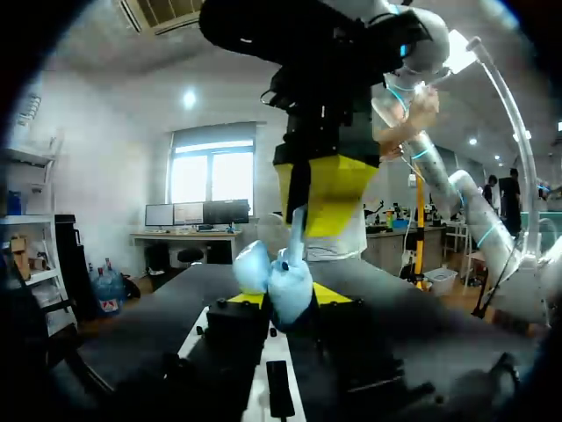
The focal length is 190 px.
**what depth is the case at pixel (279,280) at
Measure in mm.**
about 95 mm

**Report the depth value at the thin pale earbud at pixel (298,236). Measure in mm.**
about 96 mm

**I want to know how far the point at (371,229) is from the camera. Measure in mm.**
about 1637 mm

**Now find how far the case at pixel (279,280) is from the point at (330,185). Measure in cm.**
about 5.7 cm

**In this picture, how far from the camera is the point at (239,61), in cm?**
about 147.6 cm

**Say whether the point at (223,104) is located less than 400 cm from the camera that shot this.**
yes

